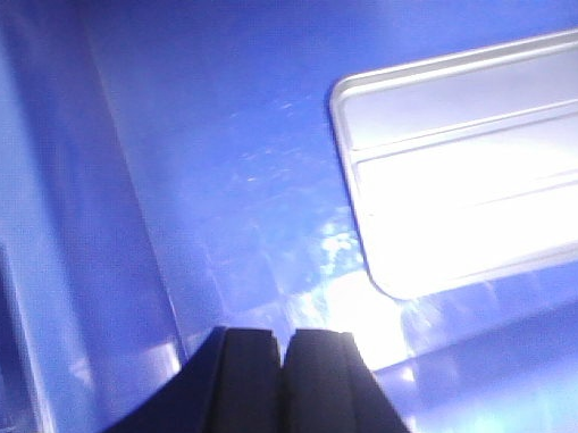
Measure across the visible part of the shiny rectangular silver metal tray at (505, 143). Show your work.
Real size ≈ 14.2 cm
Opposite edges: (485, 49), (532, 270)
Size in pixels = sqrt((532 - 485)^2 + (270 - 49)^2) = 226 px
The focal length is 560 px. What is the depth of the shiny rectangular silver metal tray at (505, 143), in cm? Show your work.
Depth = focal length * real size / size in pixels = 560 * 14.2 / 226 = 35.2 cm
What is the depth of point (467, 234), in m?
0.37
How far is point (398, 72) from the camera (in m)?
0.36
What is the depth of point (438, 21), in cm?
36.4
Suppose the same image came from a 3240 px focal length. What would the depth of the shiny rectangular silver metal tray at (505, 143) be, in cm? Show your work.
Depth = focal length * real size / size in pixels = 3240 * 14.2 / 226 = 203.6 cm
